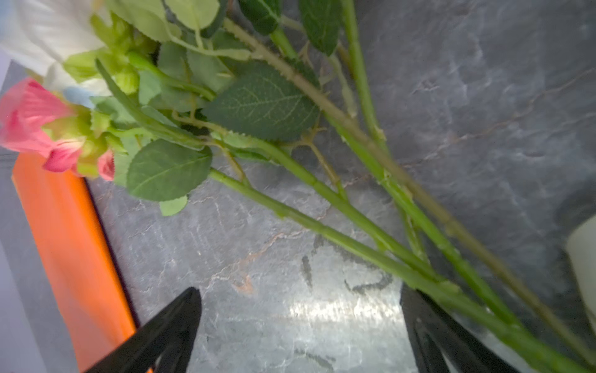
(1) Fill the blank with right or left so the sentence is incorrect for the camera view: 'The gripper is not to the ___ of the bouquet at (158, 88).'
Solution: right
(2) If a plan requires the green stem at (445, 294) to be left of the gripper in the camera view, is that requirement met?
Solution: no
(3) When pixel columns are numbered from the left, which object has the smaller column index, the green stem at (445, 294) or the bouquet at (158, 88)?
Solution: the bouquet
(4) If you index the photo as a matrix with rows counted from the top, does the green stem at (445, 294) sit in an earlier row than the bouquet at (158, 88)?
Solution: no
